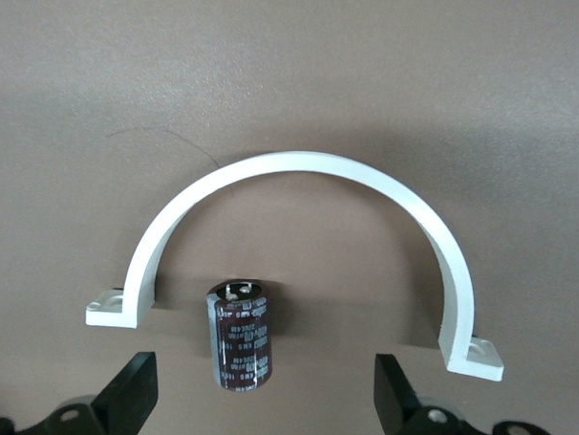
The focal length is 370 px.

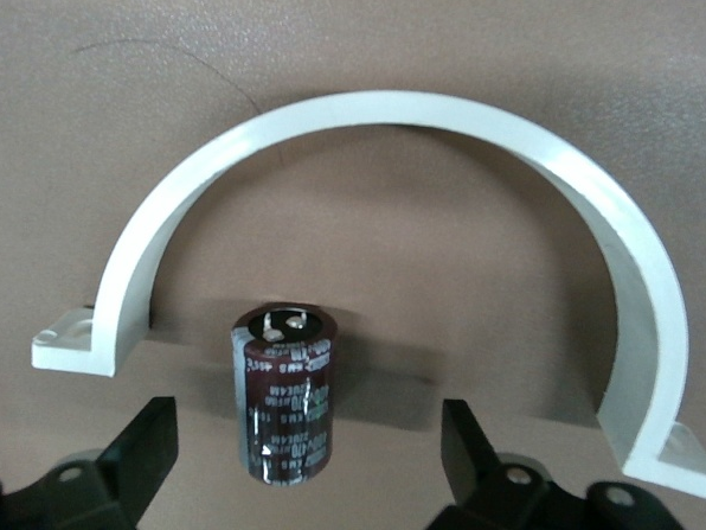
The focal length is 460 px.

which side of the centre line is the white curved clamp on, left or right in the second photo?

right

